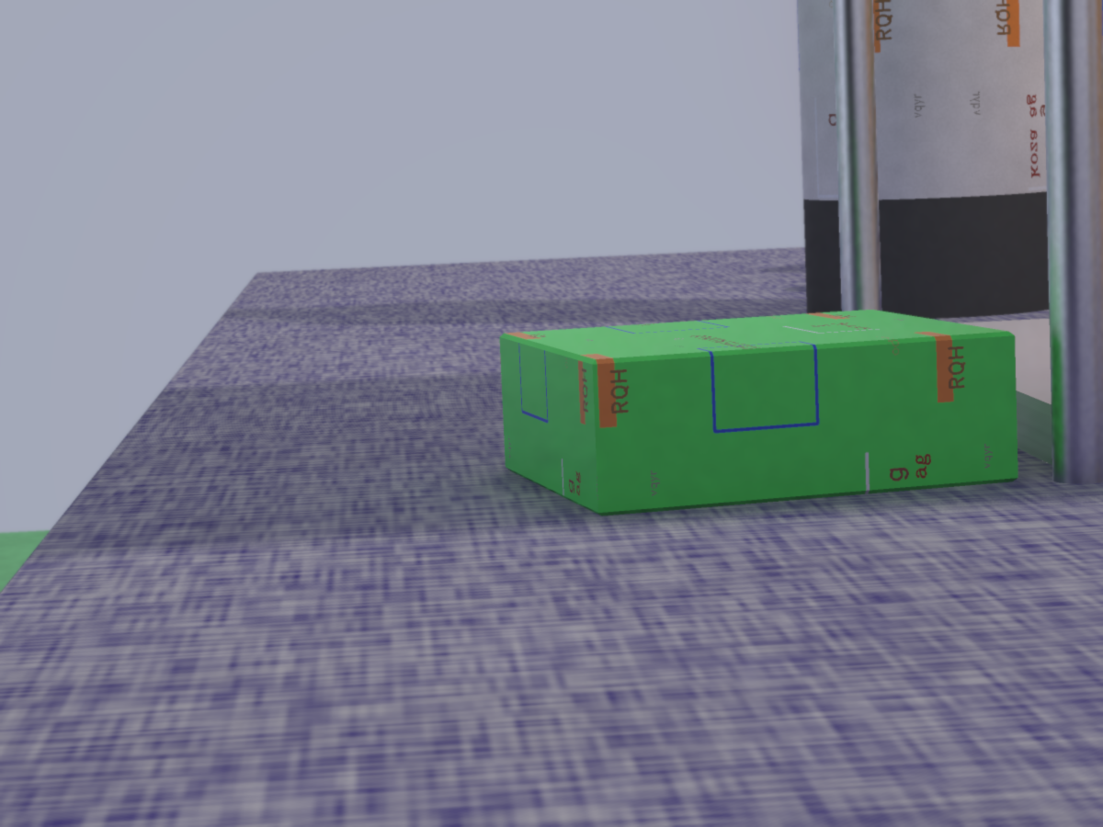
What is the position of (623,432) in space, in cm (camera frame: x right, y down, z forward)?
(1.3, 0.3, 46.0)

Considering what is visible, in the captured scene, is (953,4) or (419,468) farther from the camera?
(953,4)

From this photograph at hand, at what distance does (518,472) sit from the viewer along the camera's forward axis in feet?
1.694

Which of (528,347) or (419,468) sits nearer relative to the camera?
(528,347)

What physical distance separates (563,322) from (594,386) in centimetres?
44.6

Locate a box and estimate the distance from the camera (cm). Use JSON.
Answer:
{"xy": [758, 409], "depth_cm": 46.7}

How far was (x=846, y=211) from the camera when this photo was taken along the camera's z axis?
0.685 m

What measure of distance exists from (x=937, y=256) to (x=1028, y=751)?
58.1 centimetres

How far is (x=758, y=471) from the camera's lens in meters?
0.468

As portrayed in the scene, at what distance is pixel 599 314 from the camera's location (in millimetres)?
934

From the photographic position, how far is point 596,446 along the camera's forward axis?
0.459 metres

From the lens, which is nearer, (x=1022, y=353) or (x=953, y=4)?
(x=1022, y=353)

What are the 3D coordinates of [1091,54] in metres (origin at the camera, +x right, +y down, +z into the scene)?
(0.098, -0.065, 0.467)

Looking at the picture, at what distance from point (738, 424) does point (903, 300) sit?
1.315ft

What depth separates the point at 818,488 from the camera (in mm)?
471

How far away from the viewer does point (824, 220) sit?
874 mm

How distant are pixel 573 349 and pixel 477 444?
0.098m

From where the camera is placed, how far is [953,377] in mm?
476
